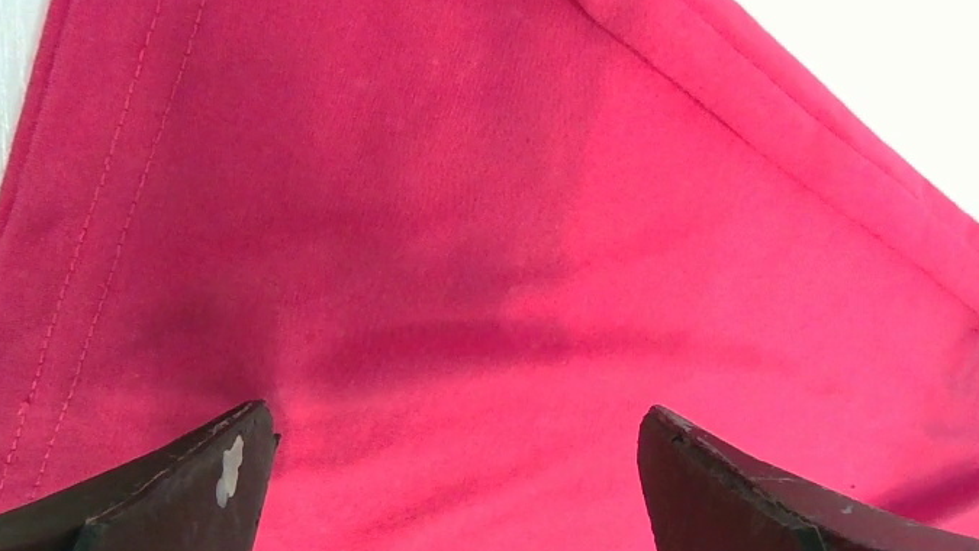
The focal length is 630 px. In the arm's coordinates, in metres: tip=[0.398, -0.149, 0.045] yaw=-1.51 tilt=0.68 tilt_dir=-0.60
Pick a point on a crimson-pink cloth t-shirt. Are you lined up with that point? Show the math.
Crimson-pink cloth t-shirt: pixel (477, 254)
Going straight down, the gripper lands at: (406, 380)
Gap right in the image: about 0.021 m
Gap up in the image: about 0.033 m
Image right, in the arm's axes = (cos(yaw), sin(yaw)) = (cos(-1.51), sin(-1.51)) = (0.061, -0.998)
Image up, in the arm's axes = (-sin(yaw), cos(yaw)) = (0.998, 0.061)
Move = gap right * image right + gap up * image up = 0.021 * (0.061, -0.998) + 0.033 * (0.998, 0.061) = (0.034, -0.019) m
Goal = tip + move = (0.398, -0.149) + (0.034, -0.019) = (0.432, -0.168) m
Distance to move = sqrt(0.034^2 + (-0.019)^2) = 0.039 m
Lined up (within 0.02 m)? 0.039 >= 0.02, so no
